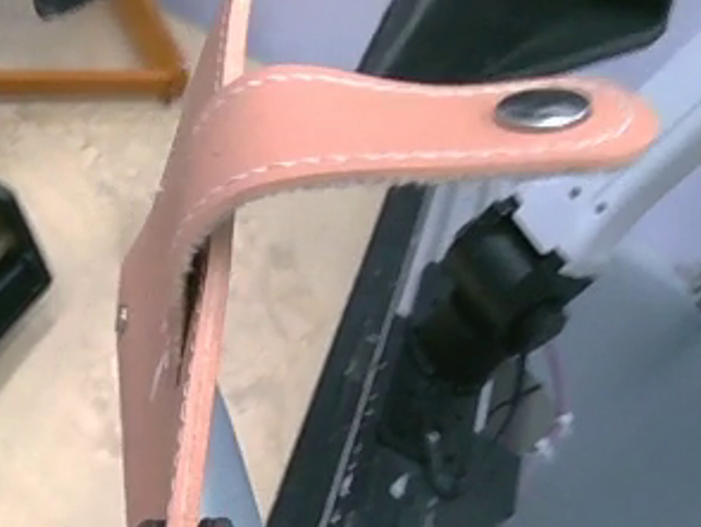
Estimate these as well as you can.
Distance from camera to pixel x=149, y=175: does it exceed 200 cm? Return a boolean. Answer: False
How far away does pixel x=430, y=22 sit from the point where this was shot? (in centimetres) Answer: 17.1
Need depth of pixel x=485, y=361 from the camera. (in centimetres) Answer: 67.3
